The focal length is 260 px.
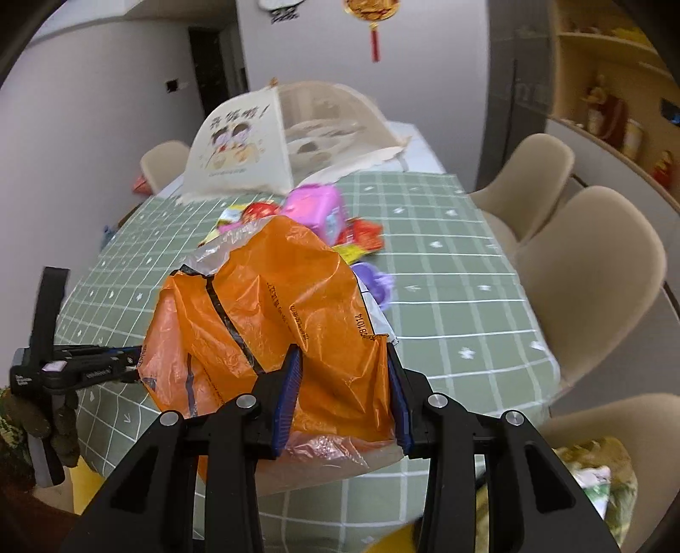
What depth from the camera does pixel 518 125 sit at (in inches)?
41.00

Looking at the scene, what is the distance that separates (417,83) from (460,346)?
1951mm

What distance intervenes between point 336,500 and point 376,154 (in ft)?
2.297

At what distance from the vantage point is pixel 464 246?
374 mm

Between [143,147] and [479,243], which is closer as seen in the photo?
[479,243]

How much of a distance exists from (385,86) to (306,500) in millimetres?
2105

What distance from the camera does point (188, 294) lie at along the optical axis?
0.421 feet

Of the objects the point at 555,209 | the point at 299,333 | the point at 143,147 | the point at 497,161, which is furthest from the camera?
the point at 143,147

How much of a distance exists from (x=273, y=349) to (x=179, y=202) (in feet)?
2.171

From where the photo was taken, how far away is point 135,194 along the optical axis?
1.689 m

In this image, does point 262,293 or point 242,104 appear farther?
point 242,104

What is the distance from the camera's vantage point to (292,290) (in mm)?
125

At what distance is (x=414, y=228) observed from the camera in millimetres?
412

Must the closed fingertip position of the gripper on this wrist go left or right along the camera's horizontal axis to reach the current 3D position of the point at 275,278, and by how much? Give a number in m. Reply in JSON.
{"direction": "left", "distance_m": 0.035}

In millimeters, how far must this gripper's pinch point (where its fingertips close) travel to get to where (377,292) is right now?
164

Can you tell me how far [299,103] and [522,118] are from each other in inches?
48.94

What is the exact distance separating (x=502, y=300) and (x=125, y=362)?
0.439 meters

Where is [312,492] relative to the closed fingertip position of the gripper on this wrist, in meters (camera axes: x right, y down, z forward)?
(-0.026, 0.140, 0.043)

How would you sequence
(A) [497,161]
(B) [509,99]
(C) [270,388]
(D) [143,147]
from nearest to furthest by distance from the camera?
(C) [270,388]
(B) [509,99]
(A) [497,161]
(D) [143,147]

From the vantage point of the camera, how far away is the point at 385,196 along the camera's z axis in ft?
1.607

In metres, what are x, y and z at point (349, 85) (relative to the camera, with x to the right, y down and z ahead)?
(0.063, -1.454, 1.486)

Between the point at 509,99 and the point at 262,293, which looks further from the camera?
the point at 509,99

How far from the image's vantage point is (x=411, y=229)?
1.346 ft

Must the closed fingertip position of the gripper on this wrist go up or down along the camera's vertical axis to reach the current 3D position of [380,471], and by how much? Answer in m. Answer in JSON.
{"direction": "down", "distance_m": 0.122}

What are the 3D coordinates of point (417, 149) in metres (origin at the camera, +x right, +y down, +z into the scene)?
(0.236, -0.421, 0.703)

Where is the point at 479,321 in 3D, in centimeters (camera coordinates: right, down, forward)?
(16.4, 4.2, 27.9)

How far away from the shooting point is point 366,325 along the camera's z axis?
12.3 cm
